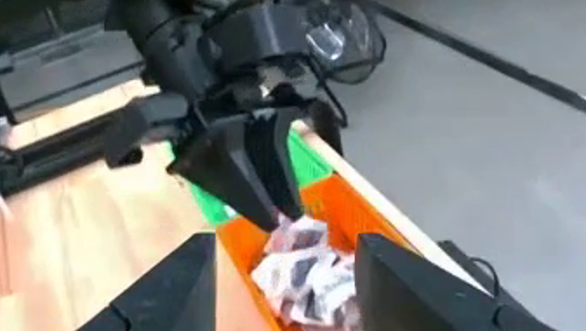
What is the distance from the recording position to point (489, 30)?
8.405ft

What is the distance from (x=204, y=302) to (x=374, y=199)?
452mm

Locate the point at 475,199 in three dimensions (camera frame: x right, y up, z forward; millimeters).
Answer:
(536, -100, 1732)

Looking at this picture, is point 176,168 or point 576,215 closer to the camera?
point 176,168

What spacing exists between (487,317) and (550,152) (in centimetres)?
193.3

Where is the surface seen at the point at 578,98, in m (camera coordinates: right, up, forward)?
(0.982, 0.233, 2.045)

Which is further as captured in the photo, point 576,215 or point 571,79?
point 571,79

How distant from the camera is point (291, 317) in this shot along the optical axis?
409 millimetres

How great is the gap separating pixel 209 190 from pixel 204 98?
0.063m

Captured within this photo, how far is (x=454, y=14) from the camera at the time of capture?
2759mm

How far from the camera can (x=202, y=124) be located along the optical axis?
0.343 meters

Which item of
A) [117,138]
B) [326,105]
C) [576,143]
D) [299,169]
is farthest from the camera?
[576,143]

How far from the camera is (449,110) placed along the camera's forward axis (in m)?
2.125

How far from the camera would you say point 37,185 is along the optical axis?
652 mm

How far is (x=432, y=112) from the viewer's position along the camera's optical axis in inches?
84.07

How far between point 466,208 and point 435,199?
9.5 centimetres

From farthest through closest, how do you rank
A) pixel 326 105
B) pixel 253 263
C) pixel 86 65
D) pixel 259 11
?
pixel 86 65 → pixel 326 105 → pixel 253 263 → pixel 259 11

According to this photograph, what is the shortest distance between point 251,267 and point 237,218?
1.73 inches

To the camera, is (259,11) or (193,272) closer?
(193,272)

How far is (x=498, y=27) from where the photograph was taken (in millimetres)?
2578

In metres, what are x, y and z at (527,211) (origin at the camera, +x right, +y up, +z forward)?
(0.656, -0.130, 1.658)

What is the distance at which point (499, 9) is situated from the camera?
2.716 meters

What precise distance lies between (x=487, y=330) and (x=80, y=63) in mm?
3347
